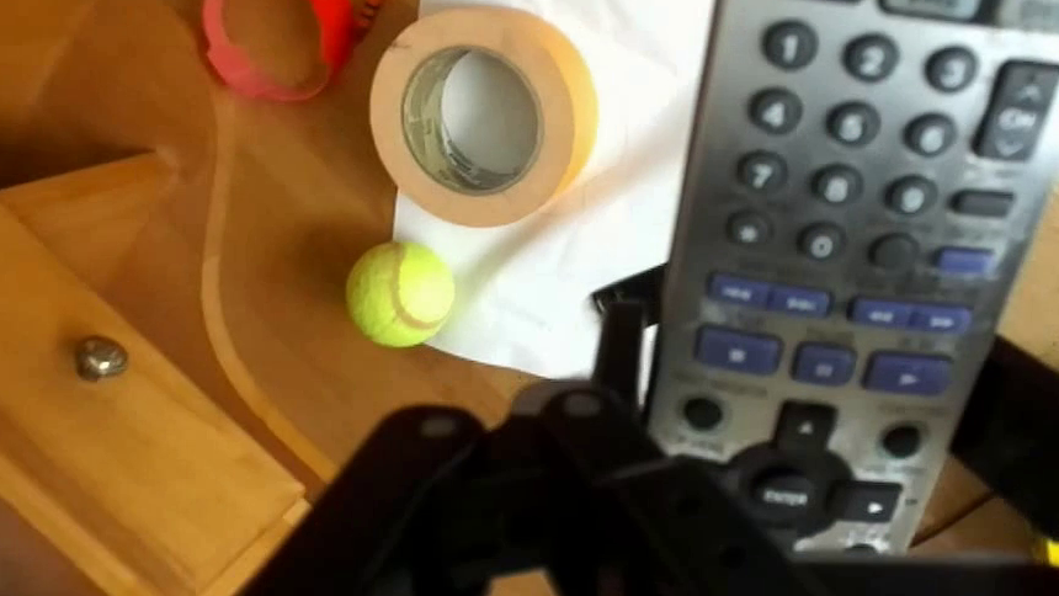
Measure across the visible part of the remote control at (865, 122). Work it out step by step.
Real size ≈ 5.0 cm
Opposite edges: (706, 56), (1049, 199)
Size in pixels = √((1049 − 706)² + (199 − 56)²) = 372 px
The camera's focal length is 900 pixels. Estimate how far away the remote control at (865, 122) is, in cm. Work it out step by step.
Depth = focal length × real size / size in pixels = 900 × 5.0 / 372 = 12.1 cm
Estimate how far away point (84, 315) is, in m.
0.40
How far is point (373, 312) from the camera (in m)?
0.50
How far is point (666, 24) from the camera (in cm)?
48.8
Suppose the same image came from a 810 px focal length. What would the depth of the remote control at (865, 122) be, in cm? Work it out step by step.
Depth = focal length × real size / size in pixels = 810 × 5.0 / 372 = 10.9 cm
